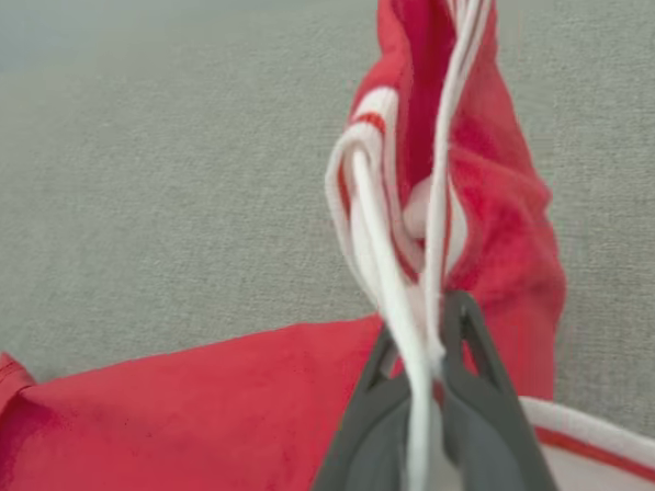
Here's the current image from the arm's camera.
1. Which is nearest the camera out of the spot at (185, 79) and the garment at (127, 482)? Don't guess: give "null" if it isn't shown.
The garment at (127, 482).
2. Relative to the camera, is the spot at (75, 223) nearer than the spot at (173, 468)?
No.
